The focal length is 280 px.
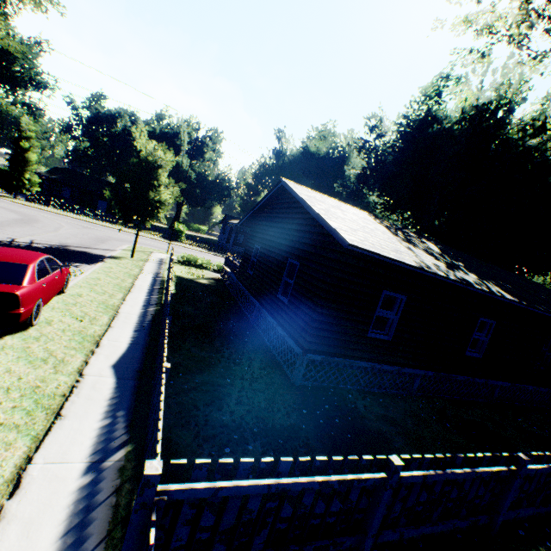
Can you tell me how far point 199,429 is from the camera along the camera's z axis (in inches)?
216

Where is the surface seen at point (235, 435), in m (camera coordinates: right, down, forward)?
(-0.82, 3.26, 5.63)

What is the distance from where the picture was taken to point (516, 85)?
21.4 meters

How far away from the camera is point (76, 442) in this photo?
4.30 m

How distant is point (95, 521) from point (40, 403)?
252 cm

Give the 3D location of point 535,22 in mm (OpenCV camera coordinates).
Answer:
(15878, -15406, 16797)

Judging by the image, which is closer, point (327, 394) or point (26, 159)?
point (327, 394)

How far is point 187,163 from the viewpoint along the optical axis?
4938 centimetres

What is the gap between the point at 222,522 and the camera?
3.07 meters

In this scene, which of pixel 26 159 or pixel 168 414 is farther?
pixel 26 159

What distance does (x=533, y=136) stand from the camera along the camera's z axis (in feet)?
87.8

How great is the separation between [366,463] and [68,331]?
774 centimetres

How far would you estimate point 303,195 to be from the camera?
33.3ft

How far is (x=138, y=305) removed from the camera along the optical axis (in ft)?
35.3

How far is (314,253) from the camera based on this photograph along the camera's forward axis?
912cm

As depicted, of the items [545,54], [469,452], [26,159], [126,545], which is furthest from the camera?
[26,159]

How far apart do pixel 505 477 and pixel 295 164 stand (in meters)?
79.4

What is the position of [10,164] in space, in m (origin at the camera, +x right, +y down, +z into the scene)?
(-29.64, -12.39, 30.84)

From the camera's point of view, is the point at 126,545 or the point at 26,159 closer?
the point at 126,545

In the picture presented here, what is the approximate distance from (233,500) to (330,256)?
6352mm

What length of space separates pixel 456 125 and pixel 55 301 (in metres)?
30.5

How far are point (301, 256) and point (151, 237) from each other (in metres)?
29.9

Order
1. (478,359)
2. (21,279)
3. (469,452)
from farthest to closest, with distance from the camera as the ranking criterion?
(478,359) > (469,452) > (21,279)
